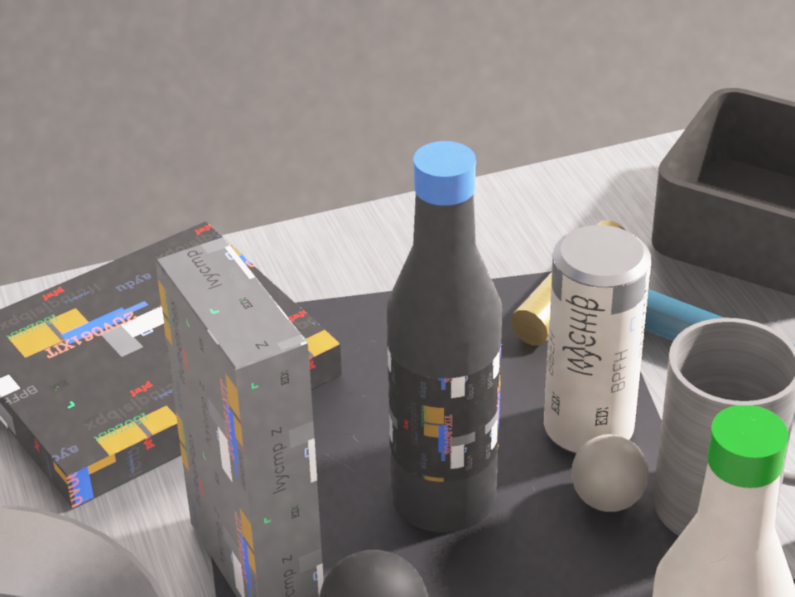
In this photo, of the ball located at [609, 473] and the box located at [243, 422], the one closer to the camera is the box.
Relative to the camera, the can located at [595, 334] sits at a depth of 92.1 cm.
The estimated depth of the bottle located at [444, 354] from the camera is 85.7 cm.
The depth at the point at [447, 277] is 84.1 cm.
From the lens, the point at [286, 66] is about 299.3 cm away.
